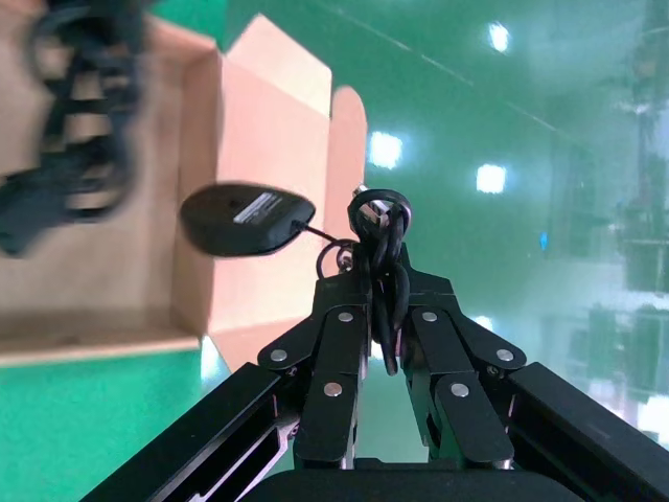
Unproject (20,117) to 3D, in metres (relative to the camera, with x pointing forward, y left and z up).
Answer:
(0.298, 0.201, 0.085)

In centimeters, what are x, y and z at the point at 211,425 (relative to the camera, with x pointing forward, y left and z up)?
(8.3, 2.2, -3.1)

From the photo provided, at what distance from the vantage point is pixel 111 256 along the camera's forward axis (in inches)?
13.16

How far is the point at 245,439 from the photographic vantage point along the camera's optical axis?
88mm

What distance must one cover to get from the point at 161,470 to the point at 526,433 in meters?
0.07

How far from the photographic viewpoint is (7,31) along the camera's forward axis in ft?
0.97

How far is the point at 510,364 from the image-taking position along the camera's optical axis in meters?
0.10

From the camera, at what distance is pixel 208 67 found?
35.6cm

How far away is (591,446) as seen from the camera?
7.7cm

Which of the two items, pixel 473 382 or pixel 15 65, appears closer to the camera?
pixel 473 382

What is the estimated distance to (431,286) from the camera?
0.428 feet

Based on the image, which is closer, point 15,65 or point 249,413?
point 249,413

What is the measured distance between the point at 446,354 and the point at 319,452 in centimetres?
3.9

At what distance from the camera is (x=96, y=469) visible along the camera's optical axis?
339 millimetres

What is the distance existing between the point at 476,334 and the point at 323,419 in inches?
1.81

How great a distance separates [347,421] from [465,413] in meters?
0.02

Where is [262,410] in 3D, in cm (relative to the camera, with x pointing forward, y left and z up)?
(9.1, 1.4, -3.2)

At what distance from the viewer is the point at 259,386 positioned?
92mm

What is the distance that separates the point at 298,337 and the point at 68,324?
0.890 feet

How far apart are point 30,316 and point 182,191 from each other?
0.443 ft
